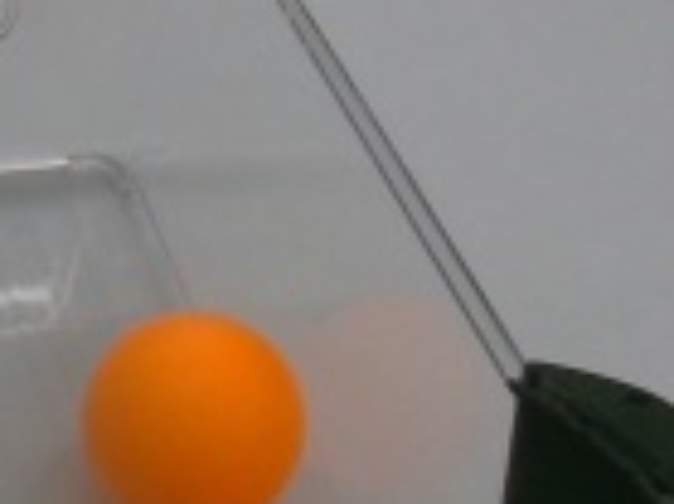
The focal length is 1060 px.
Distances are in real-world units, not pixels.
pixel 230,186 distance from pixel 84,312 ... 6 centimeters
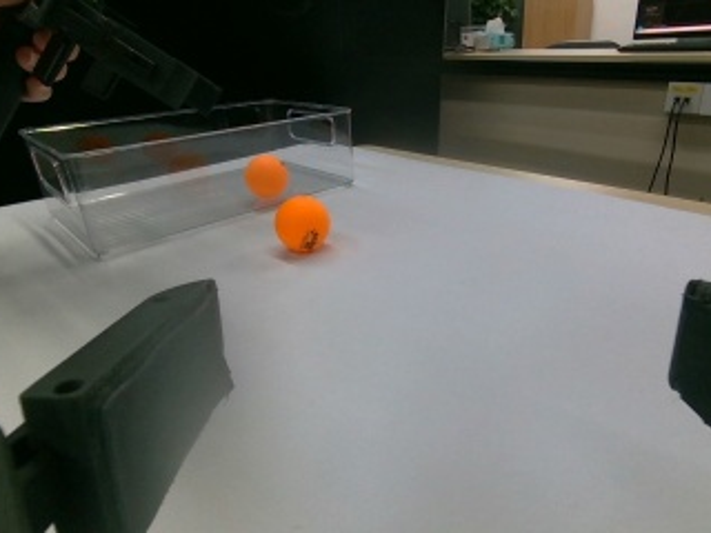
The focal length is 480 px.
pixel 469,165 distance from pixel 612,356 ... 40 centimeters
